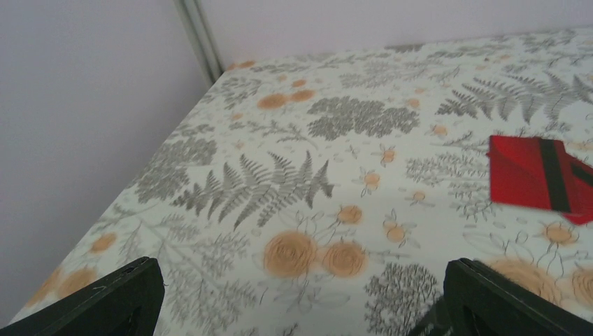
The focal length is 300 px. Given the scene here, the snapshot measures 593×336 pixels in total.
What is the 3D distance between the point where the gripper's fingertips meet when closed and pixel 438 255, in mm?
143

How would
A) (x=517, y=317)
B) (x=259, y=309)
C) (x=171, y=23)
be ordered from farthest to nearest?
(x=171, y=23) > (x=259, y=309) > (x=517, y=317)

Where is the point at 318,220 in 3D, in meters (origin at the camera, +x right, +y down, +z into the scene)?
(0.017, 0.043, 0.243)

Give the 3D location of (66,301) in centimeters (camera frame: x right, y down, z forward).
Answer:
(-5.3, 3.1, 6.9)

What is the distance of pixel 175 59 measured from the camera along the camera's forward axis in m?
0.450

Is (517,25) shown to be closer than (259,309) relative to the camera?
No

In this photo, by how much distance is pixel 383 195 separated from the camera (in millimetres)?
250

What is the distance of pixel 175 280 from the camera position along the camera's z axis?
0.225 meters

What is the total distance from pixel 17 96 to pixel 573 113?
0.498 metres

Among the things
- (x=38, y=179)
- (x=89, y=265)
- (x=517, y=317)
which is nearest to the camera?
(x=517, y=317)

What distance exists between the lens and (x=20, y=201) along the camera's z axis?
0.853 ft

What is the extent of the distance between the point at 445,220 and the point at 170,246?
21.8 cm

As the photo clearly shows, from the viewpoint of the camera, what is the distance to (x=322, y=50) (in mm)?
497

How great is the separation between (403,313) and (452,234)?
0.069 meters

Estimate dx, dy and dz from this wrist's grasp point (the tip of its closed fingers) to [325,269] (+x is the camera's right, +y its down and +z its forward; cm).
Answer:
(1.7, 3.6, 11.4)

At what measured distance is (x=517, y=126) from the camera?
28.1cm

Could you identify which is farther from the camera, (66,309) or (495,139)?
(495,139)

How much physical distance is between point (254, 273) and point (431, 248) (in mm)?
125

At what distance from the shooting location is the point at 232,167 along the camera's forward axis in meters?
0.316

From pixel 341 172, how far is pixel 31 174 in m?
0.279

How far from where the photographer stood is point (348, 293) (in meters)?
0.193

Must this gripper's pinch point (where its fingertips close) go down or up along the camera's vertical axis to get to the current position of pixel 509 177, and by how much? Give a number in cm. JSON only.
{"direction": "up", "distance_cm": 2.6}

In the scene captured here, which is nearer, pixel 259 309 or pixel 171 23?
pixel 259 309

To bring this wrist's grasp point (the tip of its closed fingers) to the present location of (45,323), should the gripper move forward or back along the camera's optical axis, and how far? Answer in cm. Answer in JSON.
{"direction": "back", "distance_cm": 3.4}

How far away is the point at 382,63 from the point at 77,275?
0.425 metres

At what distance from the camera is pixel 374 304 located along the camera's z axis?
185mm

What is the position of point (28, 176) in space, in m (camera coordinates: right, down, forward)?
(-0.239, 0.008, 0.265)
